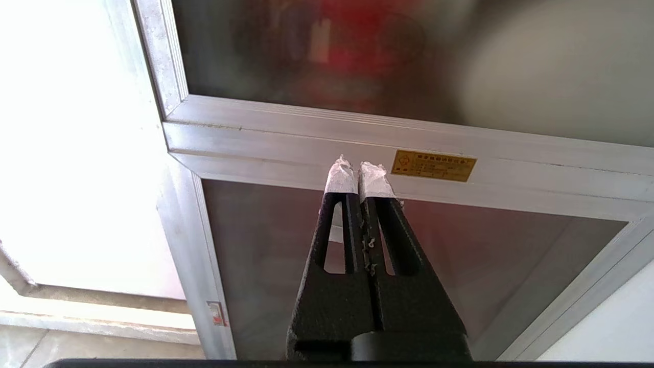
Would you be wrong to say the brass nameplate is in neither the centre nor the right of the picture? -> Yes.
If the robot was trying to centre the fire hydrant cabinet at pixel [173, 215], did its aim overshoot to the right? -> Yes.
